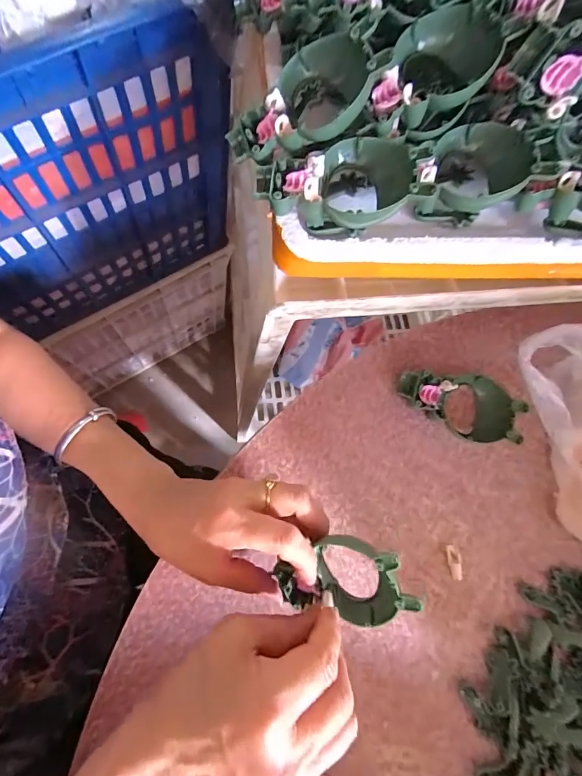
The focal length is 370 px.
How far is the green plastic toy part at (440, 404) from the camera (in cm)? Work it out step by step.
Endpoints: (396, 384), (528, 408)
Physical span ≈ 11.8 cm
Apparent span = √((528 - 396)² + (408 - 384)²) = 134 px
Distance from the camera = focal length · physical span / apparent span = 370 · 11.8 / 134 = 32.6 cm
